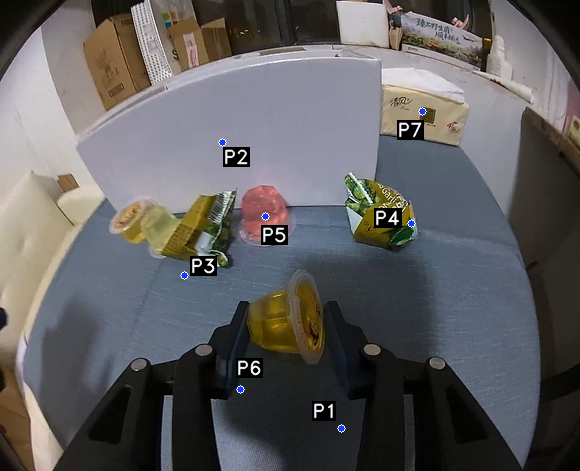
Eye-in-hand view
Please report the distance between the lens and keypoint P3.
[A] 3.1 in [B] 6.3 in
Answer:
[B]
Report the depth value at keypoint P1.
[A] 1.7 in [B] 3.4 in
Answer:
[B]
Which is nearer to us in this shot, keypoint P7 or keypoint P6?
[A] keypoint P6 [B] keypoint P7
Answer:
[A]
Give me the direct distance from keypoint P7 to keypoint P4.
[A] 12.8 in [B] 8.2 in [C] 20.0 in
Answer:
[B]
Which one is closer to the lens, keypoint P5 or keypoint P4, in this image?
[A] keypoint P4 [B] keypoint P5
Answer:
[A]
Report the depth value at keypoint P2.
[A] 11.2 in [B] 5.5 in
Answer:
[B]
